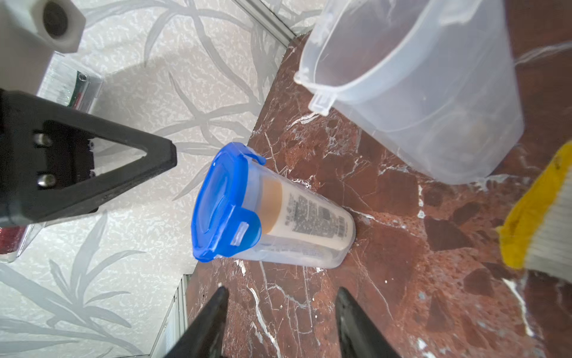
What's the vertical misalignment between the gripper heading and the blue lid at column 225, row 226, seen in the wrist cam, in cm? Should be 0.7 cm up.
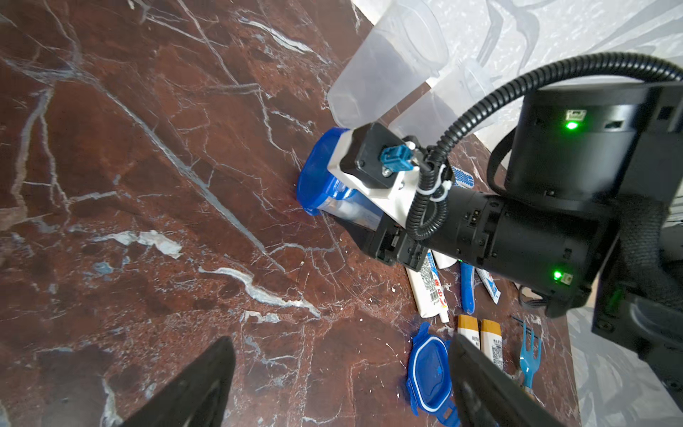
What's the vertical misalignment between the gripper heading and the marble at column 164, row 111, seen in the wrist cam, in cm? Should be 6.6 cm up.
